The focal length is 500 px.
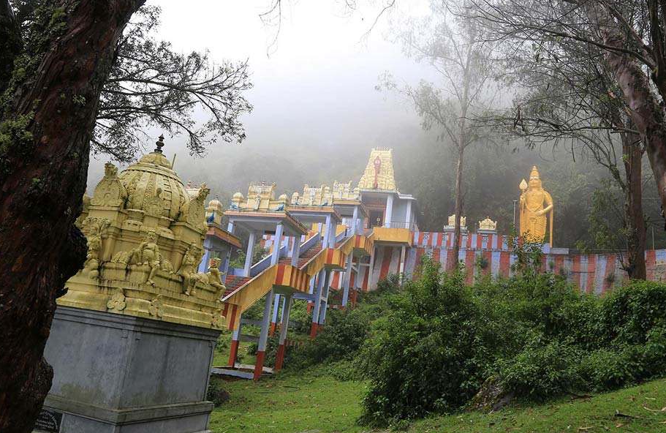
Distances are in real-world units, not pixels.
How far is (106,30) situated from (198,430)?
5.09m

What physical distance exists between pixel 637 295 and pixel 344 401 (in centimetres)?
594

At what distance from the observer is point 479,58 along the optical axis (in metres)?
16.7

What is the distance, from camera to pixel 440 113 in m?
20.6

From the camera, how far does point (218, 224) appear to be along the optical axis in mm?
14009

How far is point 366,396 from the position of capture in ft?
25.7

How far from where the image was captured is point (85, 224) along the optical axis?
6255 mm

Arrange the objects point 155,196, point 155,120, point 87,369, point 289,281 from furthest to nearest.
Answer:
point 289,281, point 155,120, point 155,196, point 87,369

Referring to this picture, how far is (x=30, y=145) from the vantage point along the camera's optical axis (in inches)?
94.6

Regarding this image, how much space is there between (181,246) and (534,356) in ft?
16.3

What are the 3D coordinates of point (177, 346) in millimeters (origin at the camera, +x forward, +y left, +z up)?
(5979, 1842, -1535)

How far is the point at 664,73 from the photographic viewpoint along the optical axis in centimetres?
583

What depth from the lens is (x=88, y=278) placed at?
5.76 m

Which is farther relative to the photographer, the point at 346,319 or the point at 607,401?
the point at 346,319

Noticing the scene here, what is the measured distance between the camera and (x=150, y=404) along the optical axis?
219 inches

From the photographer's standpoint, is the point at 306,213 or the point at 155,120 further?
the point at 306,213

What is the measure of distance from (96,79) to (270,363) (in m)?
14.5

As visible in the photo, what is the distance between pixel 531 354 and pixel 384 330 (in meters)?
2.31

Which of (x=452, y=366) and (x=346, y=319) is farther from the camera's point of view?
(x=346, y=319)

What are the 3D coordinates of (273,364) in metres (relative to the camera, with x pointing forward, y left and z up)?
(16.10, 1.89, -4.74)

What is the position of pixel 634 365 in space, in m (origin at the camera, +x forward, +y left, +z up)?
(6.32, -3.86, -1.90)

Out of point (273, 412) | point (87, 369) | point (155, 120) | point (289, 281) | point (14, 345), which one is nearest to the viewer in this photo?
point (14, 345)

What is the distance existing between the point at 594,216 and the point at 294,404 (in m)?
8.74
